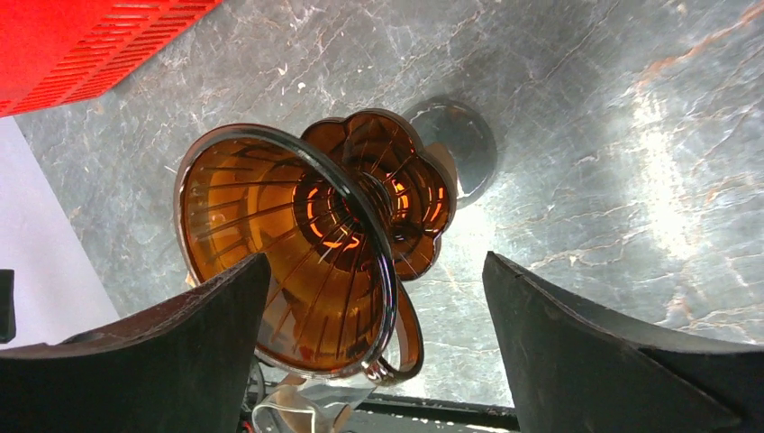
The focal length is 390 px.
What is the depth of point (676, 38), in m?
0.227
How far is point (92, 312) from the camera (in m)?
0.751
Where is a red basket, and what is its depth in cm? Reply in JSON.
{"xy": [75, 42], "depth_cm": 31.1}
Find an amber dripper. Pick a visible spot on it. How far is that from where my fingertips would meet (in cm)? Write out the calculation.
Where the fingertips would meet: pixel (374, 263), depth: about 14.9 cm
Amber dripper: pixel (330, 200), depth: about 20.0 cm
Ahead = object depth - fingertip depth = 20.0 - 14.9 = 5.1 cm
Right of the fingertips: about -2.4 cm
Down from the fingertips: about -2.6 cm
Total distance = sqrt(ahead^2 + right^2 + down^2) = sqrt(5.1^2 + (-2.4)^2 + (-2.6)^2) = 6.2 cm
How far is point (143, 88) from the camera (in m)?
0.468
